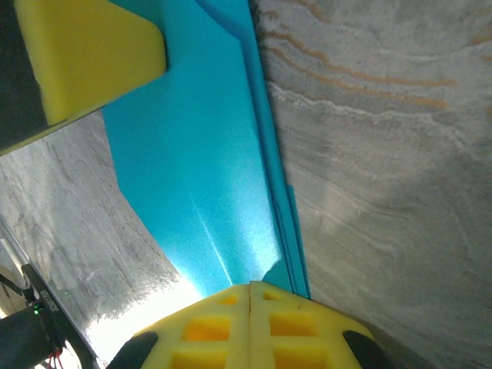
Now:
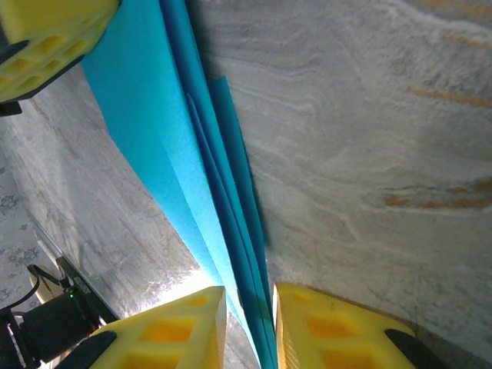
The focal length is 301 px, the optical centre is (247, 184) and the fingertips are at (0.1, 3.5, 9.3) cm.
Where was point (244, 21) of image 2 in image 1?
[326, 137]
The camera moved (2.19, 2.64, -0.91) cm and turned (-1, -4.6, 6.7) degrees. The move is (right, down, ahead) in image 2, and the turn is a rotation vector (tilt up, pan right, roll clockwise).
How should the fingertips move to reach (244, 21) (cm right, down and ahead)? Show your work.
Match in image 1: (326, 137)
Lens distortion: small
Without the rotation = (326, 137) rotated by (1, 4.6, -6.7) degrees = (346, 120)
Shift in x = 346 - 244 = 102 px
Pixels from centre = 346 - 247 = 99 px
Depth = (focal length · move right - pixels from centre · move ahead) / shift = (301 · 2.19 - 99 · (-0.91)) / 102 = (659.19 - (-90.09)) / 102 = 749.28 / 102 = 7.3 cm
Right of the camera = (x - centre x) · depth / focal length = (244 - 247) · 7.3 / 301 = -0.1 cm
Down from the camera = (y - centre y) · depth / focal length = (21 - 184) · 7.3 / 301 = -4.0 cm
Offset = (right, down, depth) - fingertips = (-0.1, -4.0, 7.3) - (0.1, 3.5, 9.3) = (-0.2, -7.5, -2.0) cm
Between the fingers? no
